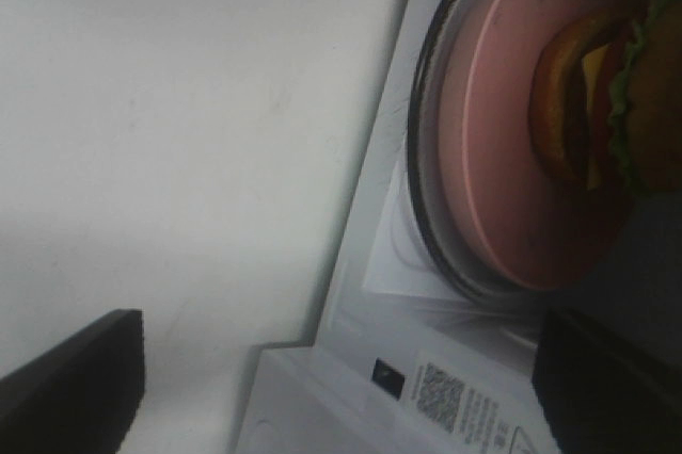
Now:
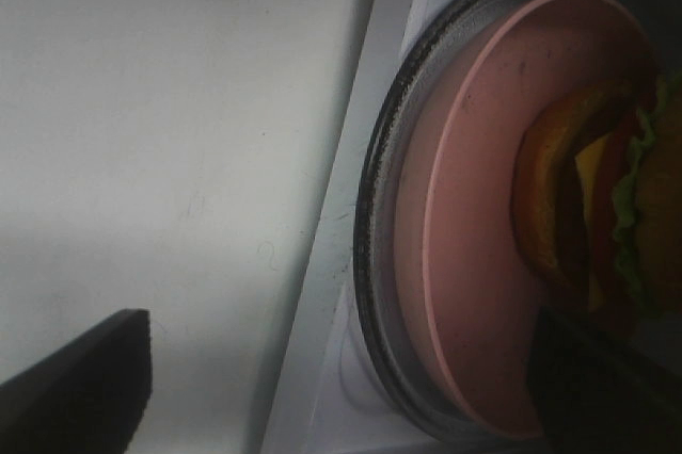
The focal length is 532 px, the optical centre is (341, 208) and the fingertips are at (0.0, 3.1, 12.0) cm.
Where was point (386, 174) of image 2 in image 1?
[433, 74]
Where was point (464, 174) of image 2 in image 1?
[493, 83]
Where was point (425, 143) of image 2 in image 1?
[466, 44]
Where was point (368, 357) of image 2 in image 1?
[414, 222]
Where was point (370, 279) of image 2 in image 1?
[418, 156]
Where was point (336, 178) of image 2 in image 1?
[391, 81]
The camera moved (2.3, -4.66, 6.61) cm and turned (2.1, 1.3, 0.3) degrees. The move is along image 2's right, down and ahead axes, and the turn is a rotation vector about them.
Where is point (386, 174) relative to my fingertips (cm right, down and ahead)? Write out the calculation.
Match in image 1: (433, 74)
Lens distortion: small
With the camera's turn undone = (433, 74) rotated by (-2.1, -1.3, -0.3) degrees = (419, 95)
Parallax in y = 95 − 174 = -79 px
Pixels from centre = 95 − 208 = -113 px
Depth = (focal length × move down − pixels from centre × move ahead) / parallax = (532 × (-4.66) − (-113) × 6.61) / (-79) = (-2479.12 − (-746.93)) / (-79) = -1732.19 / (-79) = 21.9 cm
Right of the camera = (x − centre x) × depth / focal length = (386 − 341) × 21.9 / 532 = 1.9 cm
Down from the camera = (y − centre y) × depth / focal length = (174 − 208) × 21.9 / 532 = -1.4 cm
Offset = (right, down, depth) − fingertips = (1.9, -1.4, 21.9) − (0.0, 3.1, 12.0) = (1.9, -4.5, 9.9) cm
If I closed now, would that point be between the fingertips? no
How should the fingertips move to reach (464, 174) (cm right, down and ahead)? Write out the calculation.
Match in image 1: (493, 83)
Lens distortion: small
With the camera's turn undone = (493, 83) rotated by (-2.1, -1.3, -0.3) degrees = (478, 103)
Parallax in y = 103 − 174 = -71 px
Pixels from centre = 103 − 208 = -105 px
Depth = (focal length × move down − pixels from centre × move ahead) / parallax = (532 × (-4.66) − (-105) × 6.61) / (-71) = (-2479.12 − (-694.05)) / (-71) = -1785.07 / (-71) = 25.1 cm
Right of the camera = (x − centre x) × depth / focal length = (464 − 341) × 25.1 / 532 = 5.8 cm
Down from the camera = (y − centre y) × depth / focal length = (174 − 208) × 25.1 / 532 = -1.6 cm
Offset = (right, down, depth) − fingertips = (5.8, -1.6, 25.1) − (0.0, 3.1, 12.0) = (5.8, -4.7, 13.1) cm
If I closed now, would that point be between the fingertips? no
